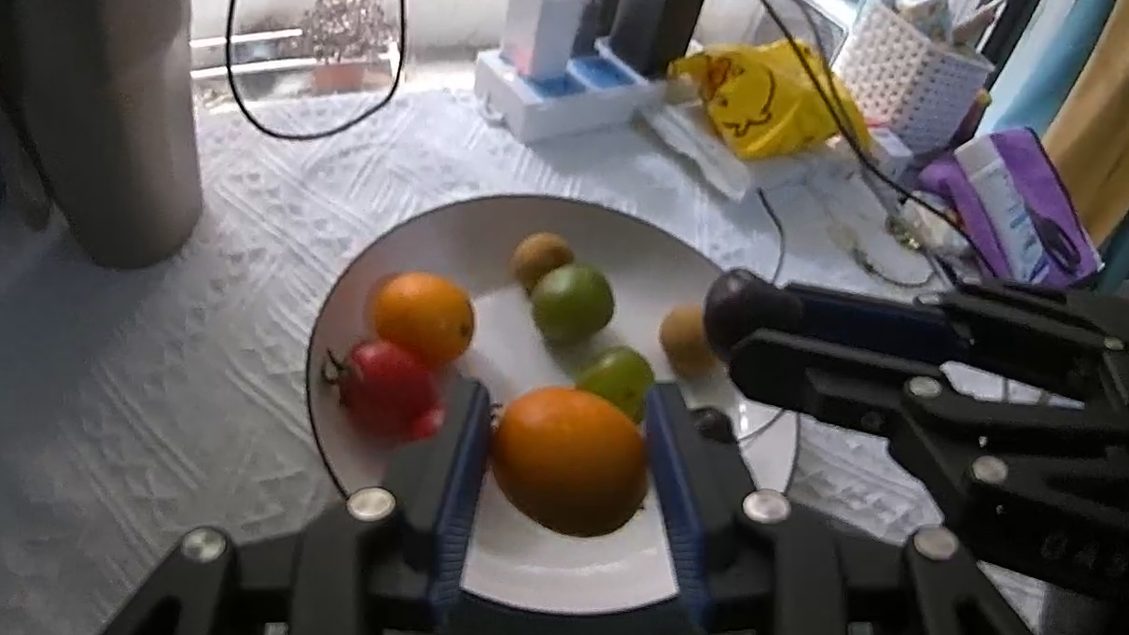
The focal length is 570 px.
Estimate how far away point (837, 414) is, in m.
0.113
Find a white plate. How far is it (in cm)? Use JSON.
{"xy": [522, 566], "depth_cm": 15.8}
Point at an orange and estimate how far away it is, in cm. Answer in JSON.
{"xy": [569, 456], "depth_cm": 10.9}
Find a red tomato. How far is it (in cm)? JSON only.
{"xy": [388, 388], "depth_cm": 17.1}
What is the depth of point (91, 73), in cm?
13.8
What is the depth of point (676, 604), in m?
0.165
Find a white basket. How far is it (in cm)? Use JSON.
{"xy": [906, 81], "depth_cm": 36.6}
